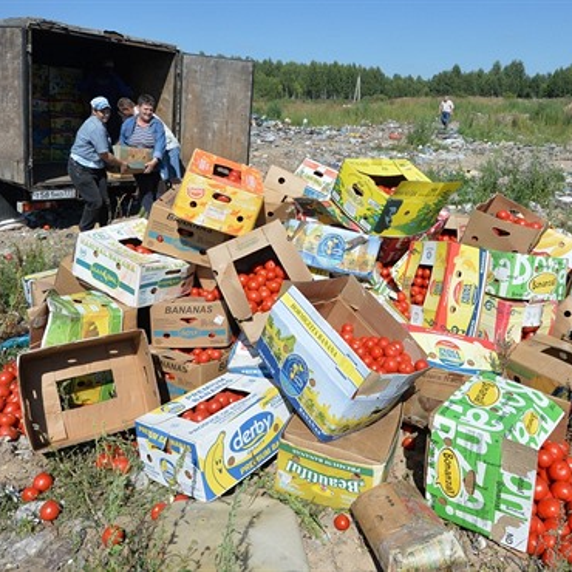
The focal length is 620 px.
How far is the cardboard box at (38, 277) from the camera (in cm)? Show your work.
Edges: (56, 268), (26, 305)
True size ≈ 35.1 cm
Apparent size = √((56 - 26)² + (305 - 268)²) = 48 px
Distance from the camera = focal length × true size / apparent size = 620 × 35.1 / 48 = 453.4 cm
